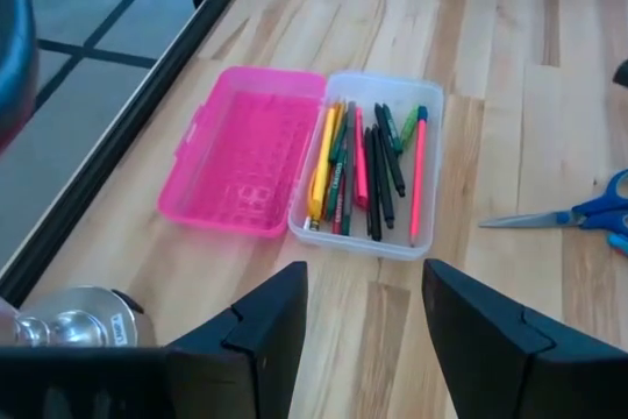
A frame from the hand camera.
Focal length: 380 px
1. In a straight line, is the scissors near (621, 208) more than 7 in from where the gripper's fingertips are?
yes
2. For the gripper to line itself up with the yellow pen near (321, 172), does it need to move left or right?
left
